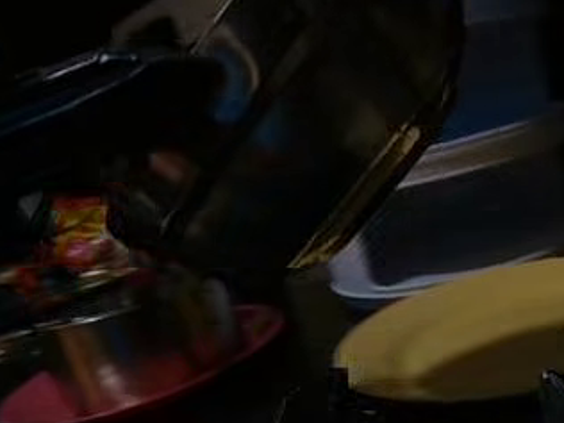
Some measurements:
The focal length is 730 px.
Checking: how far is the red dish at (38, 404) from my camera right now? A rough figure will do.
530 millimetres.
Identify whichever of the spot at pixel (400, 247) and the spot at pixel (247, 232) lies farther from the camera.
The spot at pixel (400, 247).
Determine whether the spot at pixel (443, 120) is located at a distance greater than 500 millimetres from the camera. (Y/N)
N.
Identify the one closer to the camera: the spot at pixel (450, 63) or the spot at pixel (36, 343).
The spot at pixel (450, 63).
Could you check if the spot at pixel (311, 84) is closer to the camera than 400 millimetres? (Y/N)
Y.
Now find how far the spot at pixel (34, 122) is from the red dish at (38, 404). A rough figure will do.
372 millimetres.
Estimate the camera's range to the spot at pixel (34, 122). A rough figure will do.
212 millimetres.
